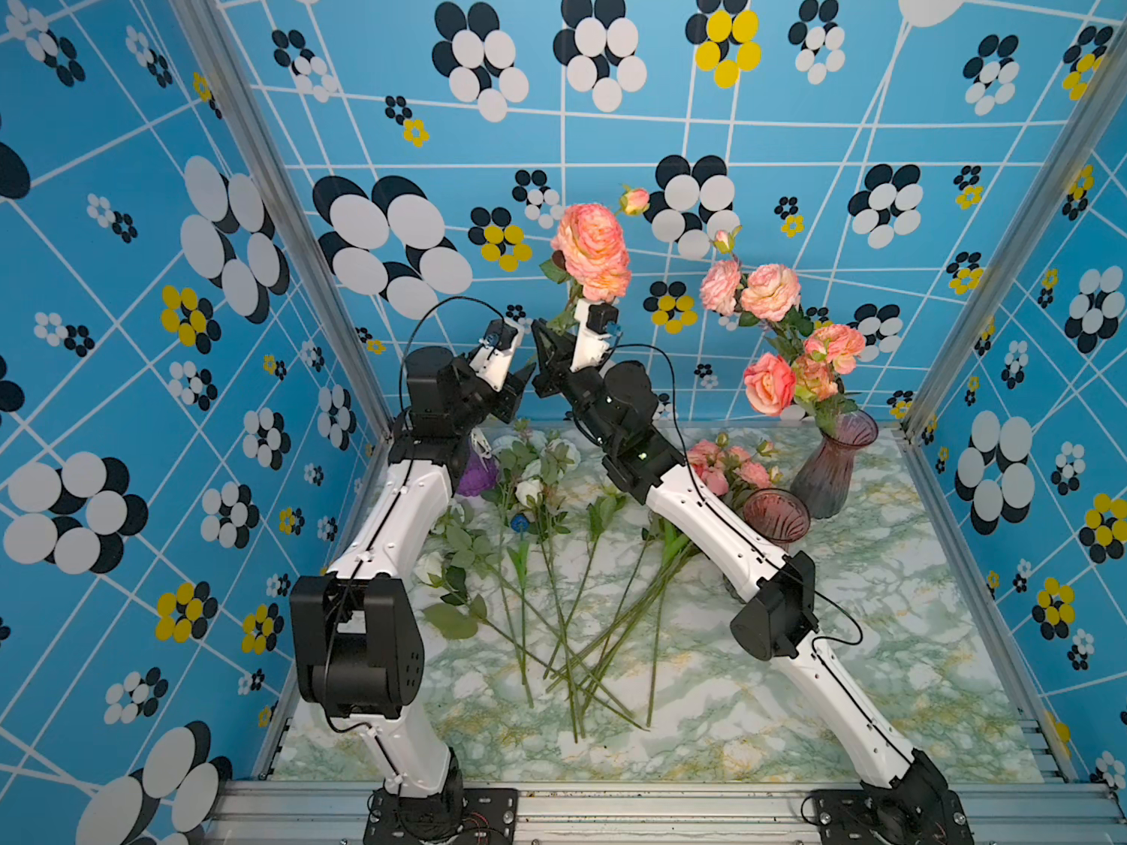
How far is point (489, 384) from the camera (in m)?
0.75
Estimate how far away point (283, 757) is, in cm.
81.3
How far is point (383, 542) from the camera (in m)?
0.52
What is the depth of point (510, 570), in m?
1.00
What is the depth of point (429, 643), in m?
0.92
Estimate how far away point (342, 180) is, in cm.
86.9
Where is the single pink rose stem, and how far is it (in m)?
(770, 383), 0.683 m
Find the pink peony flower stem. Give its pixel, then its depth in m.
(763, 294), 0.749 m
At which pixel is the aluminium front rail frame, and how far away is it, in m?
(295, 843), 0.748 m
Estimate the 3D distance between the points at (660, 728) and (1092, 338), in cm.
85.0
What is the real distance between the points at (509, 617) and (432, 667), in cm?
14.1
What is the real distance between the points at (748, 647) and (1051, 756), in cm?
53.7
